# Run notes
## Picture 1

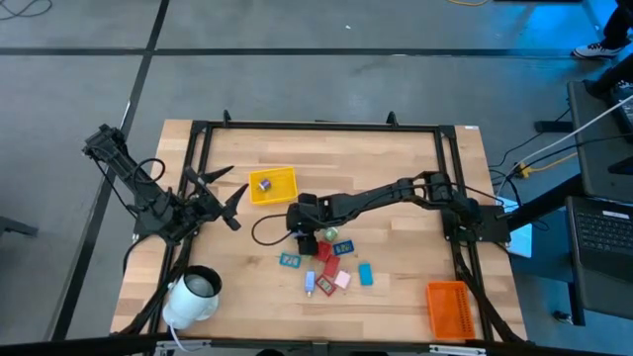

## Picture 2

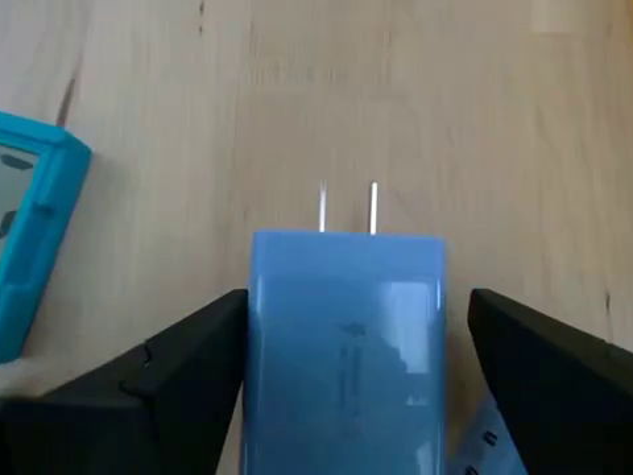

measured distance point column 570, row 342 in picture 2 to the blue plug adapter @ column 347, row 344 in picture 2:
4.3 centimetres
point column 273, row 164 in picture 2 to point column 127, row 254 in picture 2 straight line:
4.7 centimetres
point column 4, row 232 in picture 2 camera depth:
10.7 centimetres
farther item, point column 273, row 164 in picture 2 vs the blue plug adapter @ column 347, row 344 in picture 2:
point column 273, row 164 in picture 2
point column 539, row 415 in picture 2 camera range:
7.6 centimetres
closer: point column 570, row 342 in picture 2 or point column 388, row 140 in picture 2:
point column 570, row 342 in picture 2
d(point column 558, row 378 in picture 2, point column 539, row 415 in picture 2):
1.0 centimetres
